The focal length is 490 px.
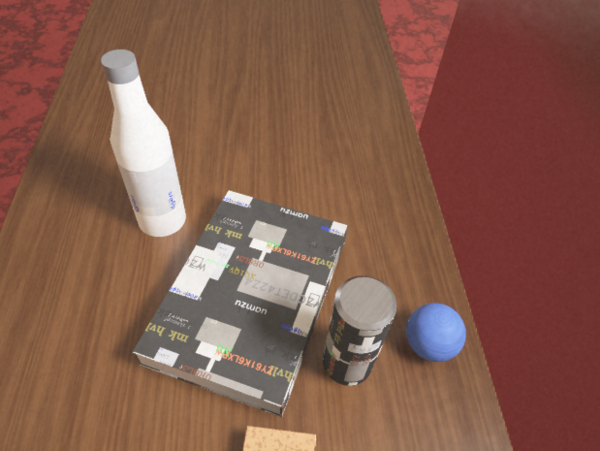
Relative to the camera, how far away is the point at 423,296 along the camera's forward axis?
0.579 m

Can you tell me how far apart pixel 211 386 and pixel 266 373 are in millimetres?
59

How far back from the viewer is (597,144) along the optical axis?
0.645 m

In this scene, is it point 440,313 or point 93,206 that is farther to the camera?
point 93,206

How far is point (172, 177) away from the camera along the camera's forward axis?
21.99 inches

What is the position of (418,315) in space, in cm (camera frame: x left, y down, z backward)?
(-12.2, 9.3, -50.7)

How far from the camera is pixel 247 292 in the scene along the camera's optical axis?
1.751ft

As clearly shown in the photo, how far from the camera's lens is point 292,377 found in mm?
479

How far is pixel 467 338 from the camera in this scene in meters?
0.548

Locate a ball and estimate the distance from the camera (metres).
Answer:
[435,332], 0.489 metres

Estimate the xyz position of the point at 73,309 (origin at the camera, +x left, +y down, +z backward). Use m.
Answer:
(0.252, 0.094, -0.547)

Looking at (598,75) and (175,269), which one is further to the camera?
(598,75)

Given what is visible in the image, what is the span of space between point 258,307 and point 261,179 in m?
0.219

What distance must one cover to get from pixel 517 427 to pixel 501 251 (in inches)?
12.13

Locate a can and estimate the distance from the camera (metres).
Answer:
(358, 329), 0.407 metres

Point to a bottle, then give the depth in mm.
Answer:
(142,149), 504 mm

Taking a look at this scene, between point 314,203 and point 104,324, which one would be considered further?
point 314,203

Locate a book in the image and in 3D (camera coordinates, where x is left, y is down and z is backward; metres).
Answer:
[245, 303], at (0.058, 0.083, -0.526)

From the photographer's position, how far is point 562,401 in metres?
0.728

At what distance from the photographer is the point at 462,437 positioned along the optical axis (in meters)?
0.482

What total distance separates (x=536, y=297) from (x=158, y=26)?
2.653ft
